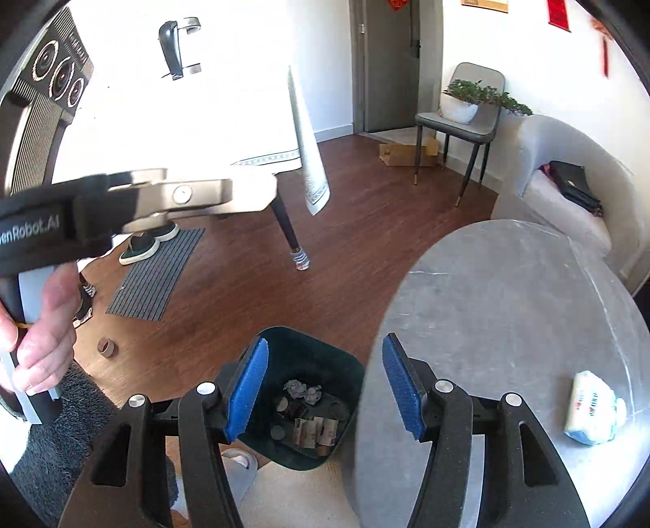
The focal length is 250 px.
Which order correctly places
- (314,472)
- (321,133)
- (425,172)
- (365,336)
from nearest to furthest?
(314,472) < (365,336) < (425,172) < (321,133)

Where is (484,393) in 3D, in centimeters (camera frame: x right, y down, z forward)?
(11.2, 8.4, 13.4)

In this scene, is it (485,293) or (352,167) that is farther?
(352,167)

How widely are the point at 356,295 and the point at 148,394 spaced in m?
0.802

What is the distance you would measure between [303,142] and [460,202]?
1.065 meters

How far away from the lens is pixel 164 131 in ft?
1.161

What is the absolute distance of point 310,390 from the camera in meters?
0.583

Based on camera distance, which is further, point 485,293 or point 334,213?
point 334,213

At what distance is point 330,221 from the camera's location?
1129mm

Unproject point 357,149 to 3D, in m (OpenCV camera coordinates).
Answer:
(0.260, -0.987, 1.794)

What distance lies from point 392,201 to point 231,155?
945 millimetres

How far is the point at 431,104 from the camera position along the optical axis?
2.053m

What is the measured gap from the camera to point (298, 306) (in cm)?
82.5

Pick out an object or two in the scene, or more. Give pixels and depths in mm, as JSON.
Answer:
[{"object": "bin", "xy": [325, 358], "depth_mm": 465}]

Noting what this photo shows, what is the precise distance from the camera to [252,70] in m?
0.372

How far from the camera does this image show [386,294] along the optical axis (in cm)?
83.6

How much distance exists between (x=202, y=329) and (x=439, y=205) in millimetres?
1247

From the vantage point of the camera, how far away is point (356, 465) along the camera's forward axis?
4.50 inches
